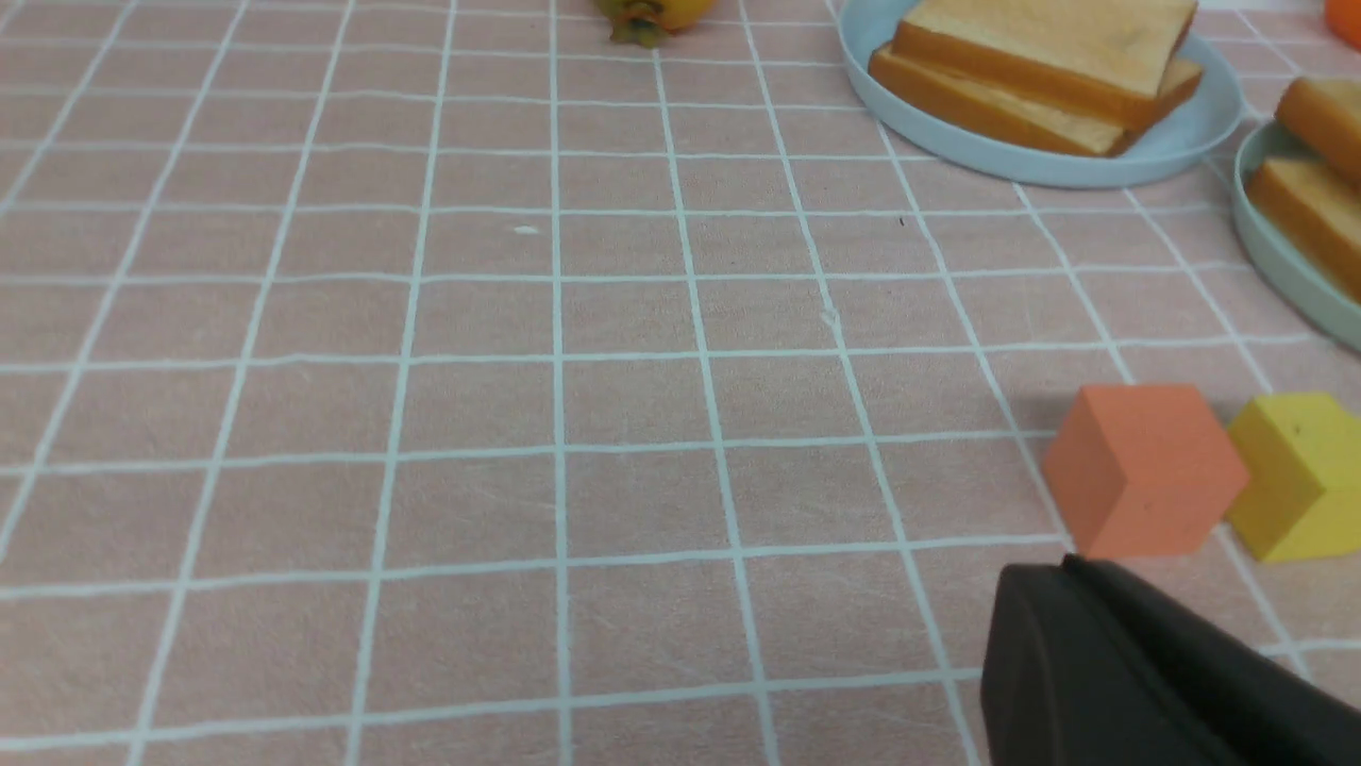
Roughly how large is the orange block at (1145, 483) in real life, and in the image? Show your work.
True size: about 4.7 cm
Endpoints: (1145, 385), (1145, 554)
Size in pixels = 554 - 385 = 169 px
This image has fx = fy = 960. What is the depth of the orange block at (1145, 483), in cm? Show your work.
Depth = focal length * true size / size in pixels = 960 * 4.7 / 169 = 26.7 cm
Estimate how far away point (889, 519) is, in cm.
27.8
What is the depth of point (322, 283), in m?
0.325
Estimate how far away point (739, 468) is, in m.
0.286
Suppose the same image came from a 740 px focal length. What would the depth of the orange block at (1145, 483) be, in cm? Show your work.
Depth = focal length * true size / size in pixels = 740 * 4.7 / 169 = 20.6 cm
